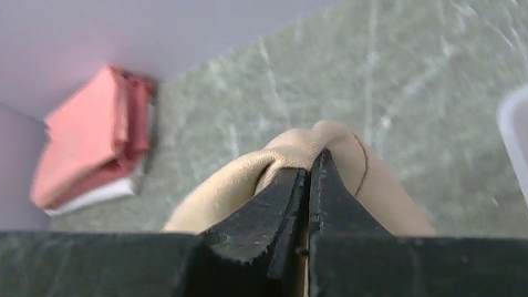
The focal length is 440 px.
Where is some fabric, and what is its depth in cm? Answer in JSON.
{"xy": [371, 175], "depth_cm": 17.7}
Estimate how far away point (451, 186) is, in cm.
54.7
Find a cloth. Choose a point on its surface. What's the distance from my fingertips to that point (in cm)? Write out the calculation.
Where the fingertips would meet: pixel (312, 158), depth ≈ 14.9 cm
Cloth: pixel (99, 139), depth ≈ 79.5 cm
Ahead = object depth - fingertip depth = 79.5 - 14.9 = 64.6 cm
Right of the fingertips ≈ -41.5 cm
Down from the fingertips ≈ 4.5 cm
Total distance = √(ahead² + right² + down²) = √(64.6² + (-41.5)² + 4.5²) = 76.9 cm
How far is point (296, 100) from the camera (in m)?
0.723
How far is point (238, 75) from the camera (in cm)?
81.1
